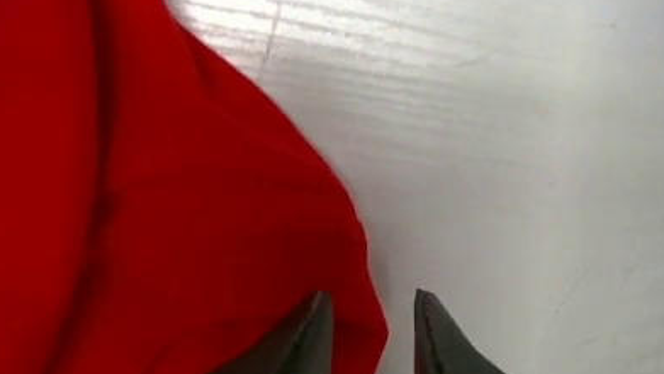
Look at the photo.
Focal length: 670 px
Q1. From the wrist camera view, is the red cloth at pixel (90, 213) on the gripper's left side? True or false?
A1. true

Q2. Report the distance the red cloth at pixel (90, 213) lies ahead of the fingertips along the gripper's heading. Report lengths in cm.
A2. about 2.5cm

